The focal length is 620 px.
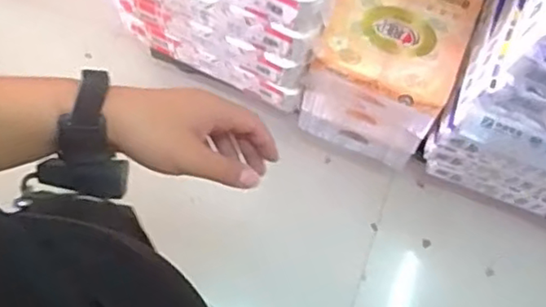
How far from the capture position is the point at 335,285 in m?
1.468

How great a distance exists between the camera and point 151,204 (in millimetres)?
1525

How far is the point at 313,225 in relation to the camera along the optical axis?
1.488m

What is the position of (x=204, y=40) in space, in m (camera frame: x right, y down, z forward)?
(-0.140, -0.229, 1.236)

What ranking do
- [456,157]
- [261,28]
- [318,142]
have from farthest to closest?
[318,142] > [456,157] > [261,28]

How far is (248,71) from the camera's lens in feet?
4.195

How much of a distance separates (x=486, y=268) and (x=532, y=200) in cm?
24.4

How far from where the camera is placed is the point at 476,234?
149.6cm

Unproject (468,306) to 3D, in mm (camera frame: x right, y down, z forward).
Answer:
(438, 344, 1465)

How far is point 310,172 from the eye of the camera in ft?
4.885

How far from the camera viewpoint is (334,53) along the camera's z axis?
117.2cm

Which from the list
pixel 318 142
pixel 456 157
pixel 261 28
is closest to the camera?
pixel 261 28

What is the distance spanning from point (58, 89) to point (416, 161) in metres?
1.091

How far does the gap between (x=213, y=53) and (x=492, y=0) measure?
54.4cm

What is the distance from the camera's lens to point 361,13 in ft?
3.867

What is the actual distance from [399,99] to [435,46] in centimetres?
11.9

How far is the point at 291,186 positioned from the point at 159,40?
0.467 meters

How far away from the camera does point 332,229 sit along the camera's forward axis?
1.476 metres

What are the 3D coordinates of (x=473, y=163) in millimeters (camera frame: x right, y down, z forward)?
(382, 17, 1229)

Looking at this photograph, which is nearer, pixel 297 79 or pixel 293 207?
pixel 297 79

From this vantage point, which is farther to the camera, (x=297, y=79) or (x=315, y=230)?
(x=315, y=230)

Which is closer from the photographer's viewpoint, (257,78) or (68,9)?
(257,78)

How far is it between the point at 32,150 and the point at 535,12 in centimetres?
71.7
